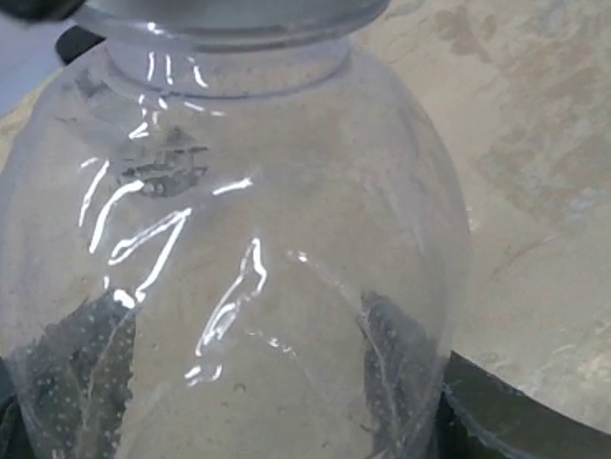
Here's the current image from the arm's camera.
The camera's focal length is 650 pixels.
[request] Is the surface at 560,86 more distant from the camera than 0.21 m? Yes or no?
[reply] yes
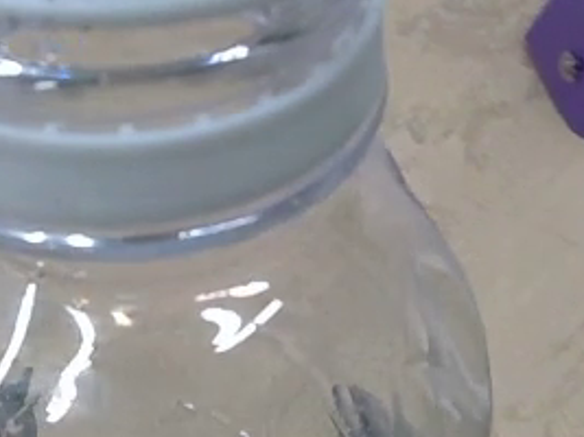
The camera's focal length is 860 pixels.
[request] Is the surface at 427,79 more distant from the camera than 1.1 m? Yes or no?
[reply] no
